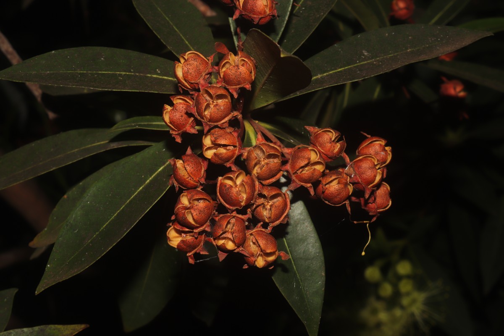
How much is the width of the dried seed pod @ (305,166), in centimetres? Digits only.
1.3

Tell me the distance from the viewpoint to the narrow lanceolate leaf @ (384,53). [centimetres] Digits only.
26.2

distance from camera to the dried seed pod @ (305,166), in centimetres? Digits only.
24.2

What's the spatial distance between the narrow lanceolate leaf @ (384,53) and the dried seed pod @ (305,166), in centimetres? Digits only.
5.7

